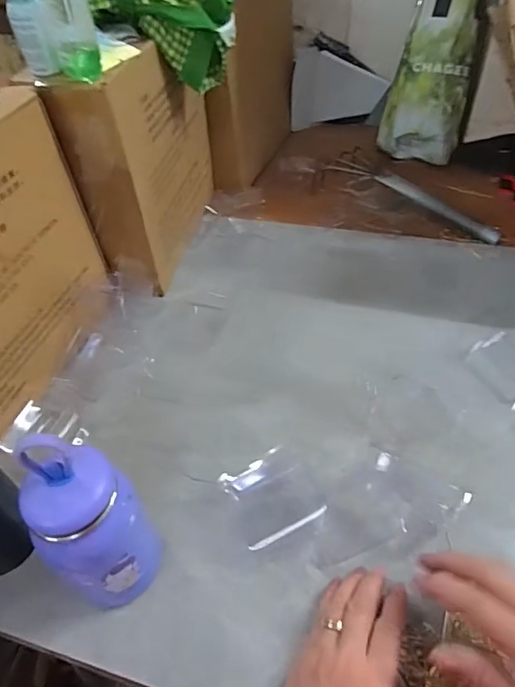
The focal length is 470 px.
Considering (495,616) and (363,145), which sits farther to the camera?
(363,145)

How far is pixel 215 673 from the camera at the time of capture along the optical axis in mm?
362

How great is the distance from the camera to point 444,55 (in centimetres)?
78.1

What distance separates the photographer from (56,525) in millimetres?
294

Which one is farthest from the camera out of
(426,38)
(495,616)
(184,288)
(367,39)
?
(367,39)

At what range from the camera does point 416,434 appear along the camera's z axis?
47.8 cm

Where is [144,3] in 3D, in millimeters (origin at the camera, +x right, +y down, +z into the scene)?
(-126, -377, 517)

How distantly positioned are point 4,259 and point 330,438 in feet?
1.21

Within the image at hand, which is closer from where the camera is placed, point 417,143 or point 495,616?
point 495,616

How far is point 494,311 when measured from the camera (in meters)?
0.60

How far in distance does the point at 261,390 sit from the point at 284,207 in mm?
395

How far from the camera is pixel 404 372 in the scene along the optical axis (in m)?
0.53

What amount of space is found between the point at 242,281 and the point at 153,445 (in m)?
0.28

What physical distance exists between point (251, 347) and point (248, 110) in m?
0.44

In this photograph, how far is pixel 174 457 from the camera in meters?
0.48

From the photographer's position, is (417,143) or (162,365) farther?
(417,143)

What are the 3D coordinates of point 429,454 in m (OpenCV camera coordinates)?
(0.165, 0.107, 0.464)

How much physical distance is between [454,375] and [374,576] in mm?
245

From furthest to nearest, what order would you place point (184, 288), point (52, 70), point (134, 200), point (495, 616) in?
point (184, 288) → point (134, 200) → point (52, 70) → point (495, 616)

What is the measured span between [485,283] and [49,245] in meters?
0.54

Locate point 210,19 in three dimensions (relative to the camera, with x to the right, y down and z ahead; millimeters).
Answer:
(-54, -368, 531)

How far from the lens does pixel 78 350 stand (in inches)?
21.98

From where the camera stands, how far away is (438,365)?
53.8 cm
